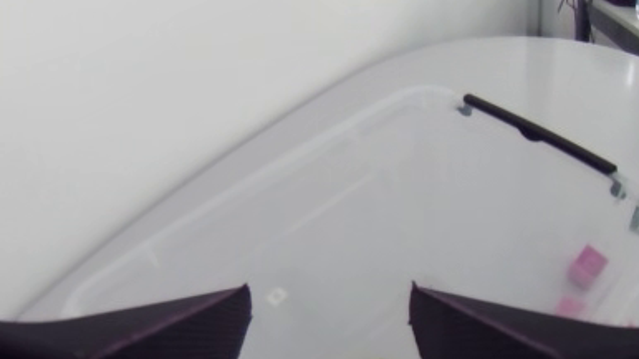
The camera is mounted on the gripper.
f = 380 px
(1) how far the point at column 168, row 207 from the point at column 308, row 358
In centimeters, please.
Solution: 31 cm
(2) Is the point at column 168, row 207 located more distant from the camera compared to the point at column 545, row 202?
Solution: yes
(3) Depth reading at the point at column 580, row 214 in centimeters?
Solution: Roughly 33 cm from the viewpoint.
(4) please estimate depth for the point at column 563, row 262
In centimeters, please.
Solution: Estimated at 30 cm.
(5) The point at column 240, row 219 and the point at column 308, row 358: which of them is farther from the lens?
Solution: That's the point at column 308, row 358.
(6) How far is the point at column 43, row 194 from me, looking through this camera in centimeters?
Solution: It's 40 cm away.
